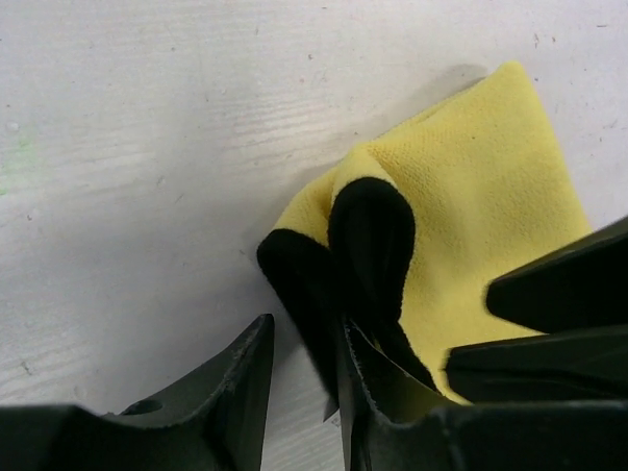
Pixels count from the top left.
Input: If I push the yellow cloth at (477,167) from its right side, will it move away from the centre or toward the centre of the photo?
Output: toward the centre
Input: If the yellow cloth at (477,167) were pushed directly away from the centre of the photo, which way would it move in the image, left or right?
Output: right
